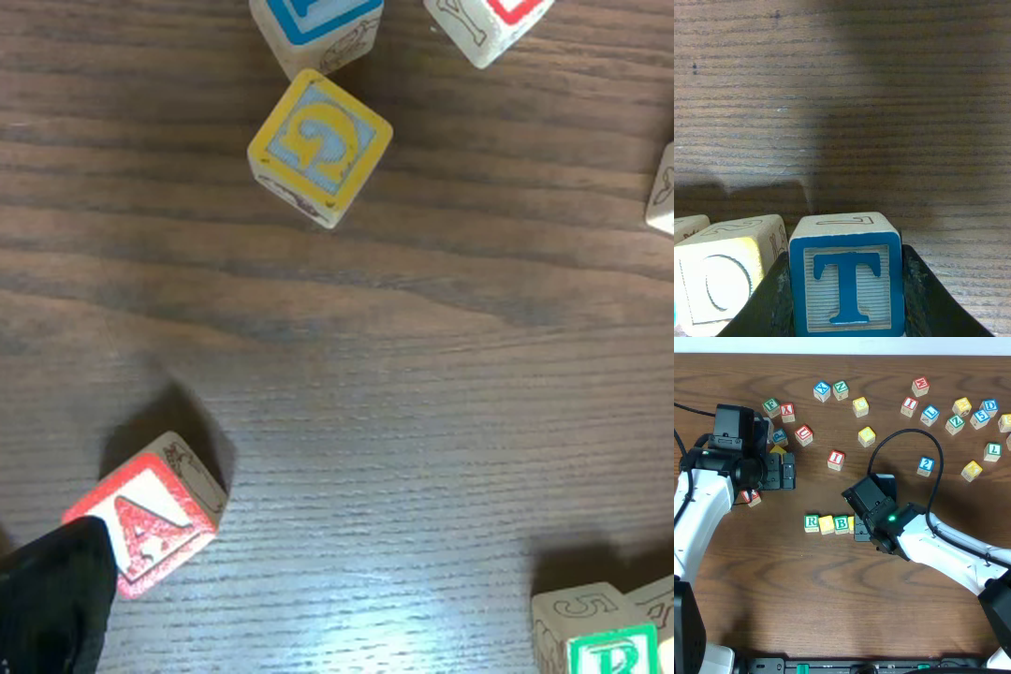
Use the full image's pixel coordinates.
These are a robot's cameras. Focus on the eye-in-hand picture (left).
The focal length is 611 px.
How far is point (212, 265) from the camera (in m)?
0.191
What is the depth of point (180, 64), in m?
0.188
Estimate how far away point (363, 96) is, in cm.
19.8
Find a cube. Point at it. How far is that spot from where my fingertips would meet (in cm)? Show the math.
Where the fingertips would meet: at (398, 552), depth ≈ 9.5 cm
Cube: at (147, 515), depth ≈ 16.1 cm
Ahead = object depth − fingertip depth = 16.1 − 9.5 = 6.6 cm
Right of the fingertips ≈ -6.7 cm
Down from the fingertips ≈ 1.4 cm
Straight-line distance = √(ahead² + right² + down²) = √(6.6² + (-6.7)² + 1.4²) = 9.5 cm
